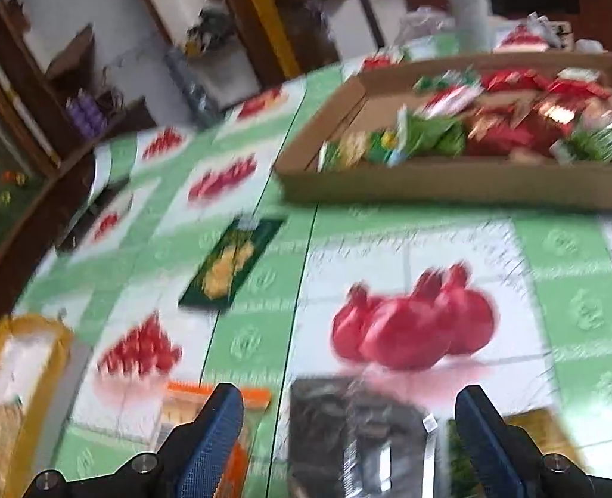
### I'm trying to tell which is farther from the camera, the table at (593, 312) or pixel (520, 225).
pixel (520, 225)

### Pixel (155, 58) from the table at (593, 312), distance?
184.8 cm

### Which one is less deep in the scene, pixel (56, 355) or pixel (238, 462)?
pixel (238, 462)

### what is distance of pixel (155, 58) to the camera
146.9 cm

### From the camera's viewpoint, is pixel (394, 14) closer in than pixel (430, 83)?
no

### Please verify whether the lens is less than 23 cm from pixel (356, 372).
yes

